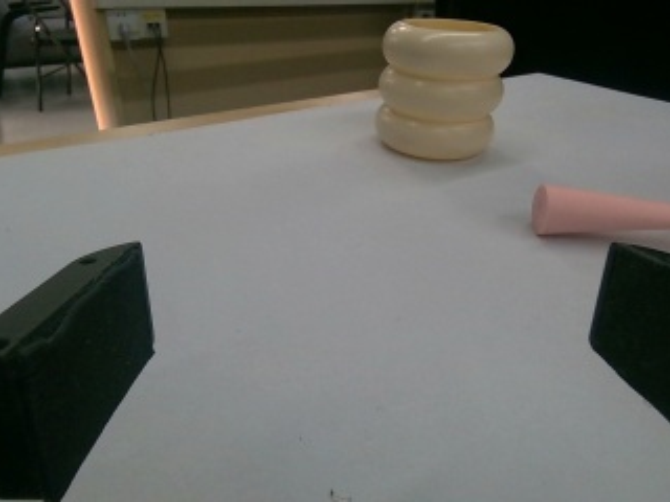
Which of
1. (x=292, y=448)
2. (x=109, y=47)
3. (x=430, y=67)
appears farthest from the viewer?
(x=109, y=47)

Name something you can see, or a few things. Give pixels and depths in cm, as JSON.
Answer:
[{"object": "cup", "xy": [444, 88], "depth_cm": 35.2}, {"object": "brush handle", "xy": [612, 210], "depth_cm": 27.5}]

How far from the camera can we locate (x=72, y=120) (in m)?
2.579

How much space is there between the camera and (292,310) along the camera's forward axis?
220mm

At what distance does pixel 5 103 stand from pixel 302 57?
7.537 feet

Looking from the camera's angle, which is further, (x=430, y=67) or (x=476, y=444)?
(x=430, y=67)

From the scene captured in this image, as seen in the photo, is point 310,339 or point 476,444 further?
point 310,339

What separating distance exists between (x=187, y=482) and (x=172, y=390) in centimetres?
4.0

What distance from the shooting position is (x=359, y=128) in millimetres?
455

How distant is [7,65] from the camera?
2.864 meters

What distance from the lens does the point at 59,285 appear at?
72 millimetres

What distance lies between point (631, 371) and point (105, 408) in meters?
0.094

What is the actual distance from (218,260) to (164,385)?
89 millimetres

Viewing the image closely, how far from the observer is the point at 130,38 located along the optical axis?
1.371 metres

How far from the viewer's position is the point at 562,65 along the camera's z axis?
2.741 feet

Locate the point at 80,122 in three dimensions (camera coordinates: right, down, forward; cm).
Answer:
(-145.2, -73.5, 253.8)

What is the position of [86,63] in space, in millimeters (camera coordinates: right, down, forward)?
(-937, -707, 1678)

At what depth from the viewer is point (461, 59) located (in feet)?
1.111
